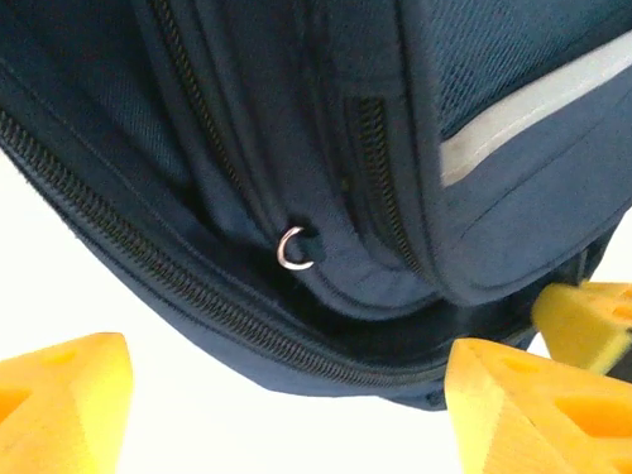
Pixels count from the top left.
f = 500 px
**What horizontal direction, left or right, takes the dark zipper at x=47, y=170 to the backpack at x=310, y=235 in this picture?
(a) left
(b) right**
b

**Hey, if I nudge the gripper 6 centimeters forward, are the fingertips going to end up past the backpack at x=310, y=235?
(a) No
(b) Yes**
b

**Does 3 centimeters of forward motion overshoot the dark zipper at x=47, y=170, in terms of where the gripper's fingertips end up?
(a) Yes
(b) No**
a

